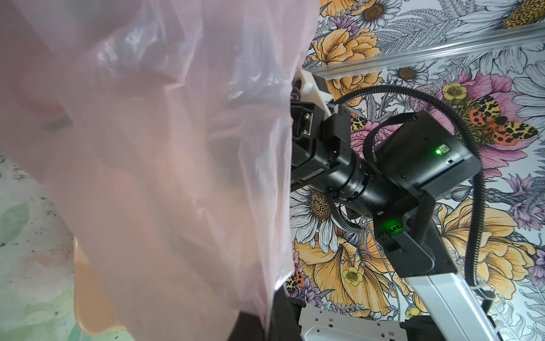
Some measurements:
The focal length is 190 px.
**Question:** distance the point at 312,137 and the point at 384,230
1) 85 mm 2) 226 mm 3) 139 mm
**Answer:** 3

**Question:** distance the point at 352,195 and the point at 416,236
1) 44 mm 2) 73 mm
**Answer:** 2

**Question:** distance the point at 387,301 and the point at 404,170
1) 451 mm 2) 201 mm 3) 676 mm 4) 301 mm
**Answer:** 3

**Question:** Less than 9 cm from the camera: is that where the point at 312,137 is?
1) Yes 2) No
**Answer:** 2

